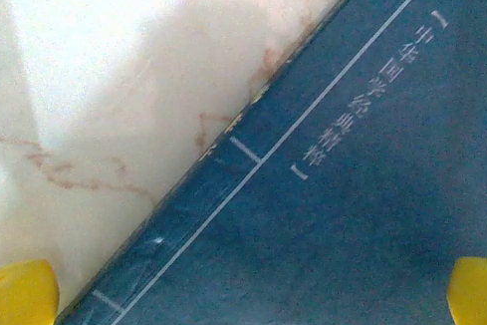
**Tell me the up/down offset of the book at column 398, row 154 relative to the end effector's line of sight in the wrist image. Answer in a sentence.**
To bring the jaws onto the book at column 398, row 154 vertically in the wrist view, the gripper should travel 1.1 inches up.

**How far sideways must you move the gripper to be aligned with the book at column 398, row 154? Answer in a sentence.**
Seen from the wrist camera, the book at column 398, row 154 is offset from the fingertips by 1.4 inches right.

**Checking: how far is the book at column 398, row 154 from my camera right now? Answer in a sentence.**
Measured from the camera, the book at column 398, row 154 is 3.6 inches away.

